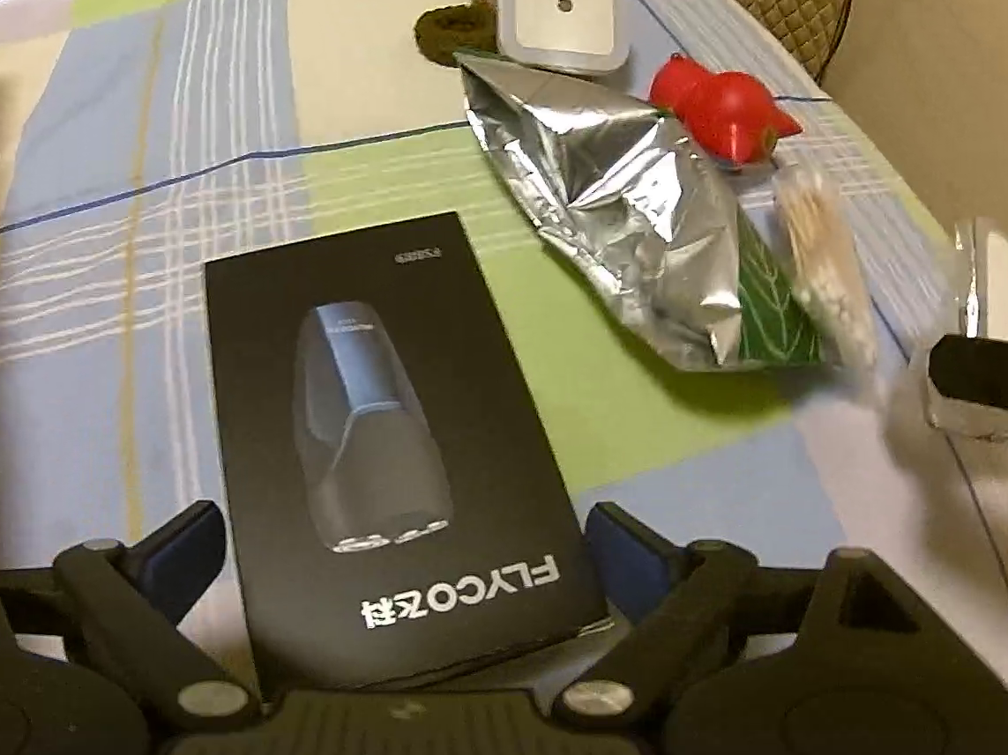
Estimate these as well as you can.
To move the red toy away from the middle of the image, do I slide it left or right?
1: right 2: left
1
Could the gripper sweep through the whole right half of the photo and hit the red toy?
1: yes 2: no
1
